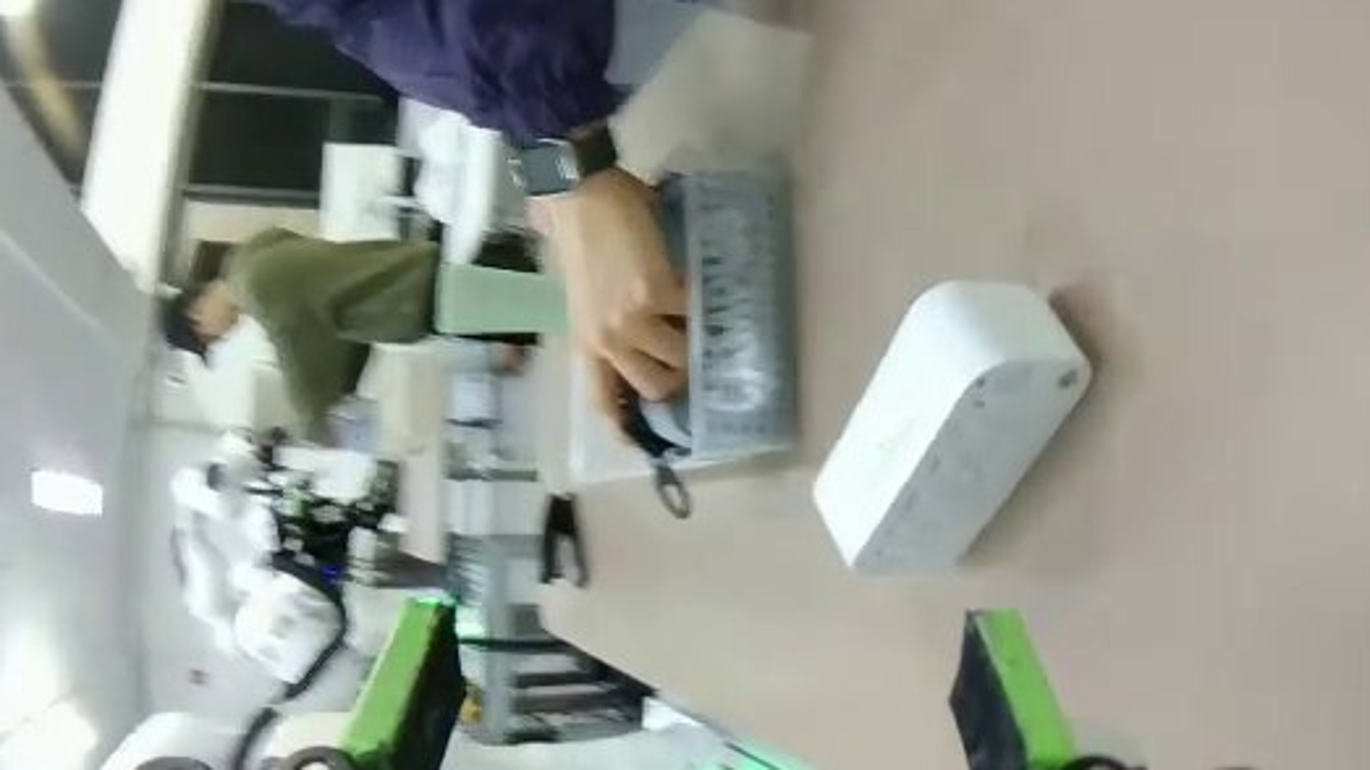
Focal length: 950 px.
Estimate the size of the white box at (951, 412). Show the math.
Actual size ≈ 13.9 cm
Edges: (845, 559), (1038, 294)
Size in the image = sqrt((1038 - 845)^2 + (559 - 294)^2) = 328 px
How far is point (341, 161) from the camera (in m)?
4.645
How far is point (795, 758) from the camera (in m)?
0.565
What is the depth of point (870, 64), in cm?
53.1
